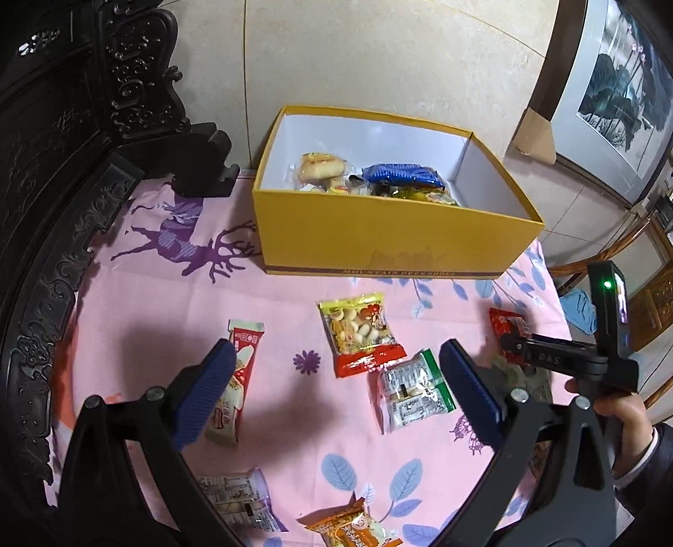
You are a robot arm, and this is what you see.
Is the spot at (511, 324) less than 37 cm away from where the picture was taken? (yes/no)
Yes.

Roughly how far is the spot at (139, 246) from the spot at (373, 449) in the actual scene (centimetres)?
Looks like 38.4 cm.

How far is the spot at (286, 229) located from the spot at (451, 179) (centimetres)?
About 36.6 cm, straight-line.

need distance the spot at (511, 324) to the spot at (491, 116)
(Unit: centimetres)
About 34.2 cm.

How much distance separates the camera from the spot at (286, 229) (centimetres)?
It's about 23.3 cm away.

What's the distance from my viewpoint to the spot at (373, 449) (centimetres)?
It's about 19.2 cm away.

Does the spot at (491, 116) or the spot at (410, 385) sit farther from the camera?
It would be the spot at (491, 116).

How far is the spot at (451, 179) from where the picture was taken (centimetres)?
It's roughly 44.2 cm from the lens.

